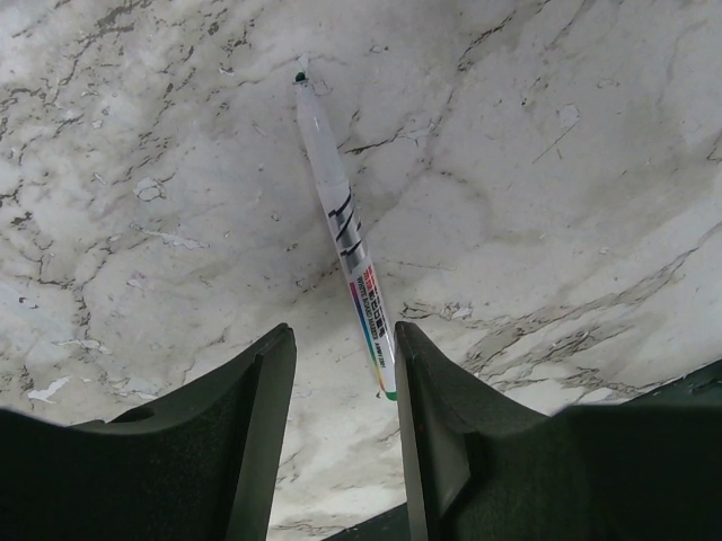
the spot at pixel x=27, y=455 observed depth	3.5 centimetres
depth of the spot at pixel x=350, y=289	15.2 centimetres
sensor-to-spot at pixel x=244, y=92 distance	11.9 centimetres
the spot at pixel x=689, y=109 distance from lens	14.1 centimetres
